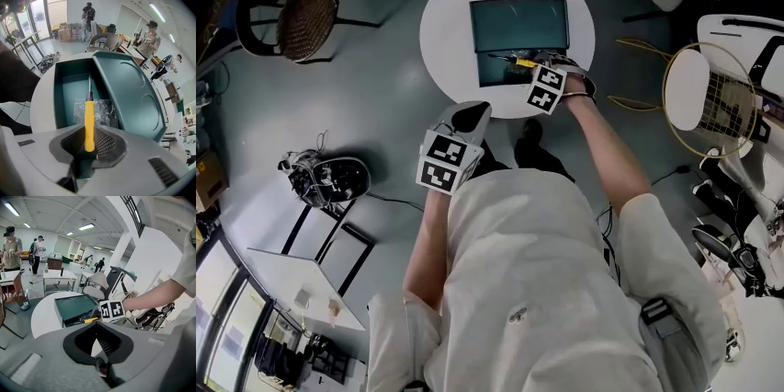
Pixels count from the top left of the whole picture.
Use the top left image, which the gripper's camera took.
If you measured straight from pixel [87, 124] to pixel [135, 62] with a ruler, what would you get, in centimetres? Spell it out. twenty-two centimetres
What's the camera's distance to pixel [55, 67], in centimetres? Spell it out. ten centimetres
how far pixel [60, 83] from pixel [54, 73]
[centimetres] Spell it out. four centimetres
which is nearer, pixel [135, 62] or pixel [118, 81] pixel [118, 81]
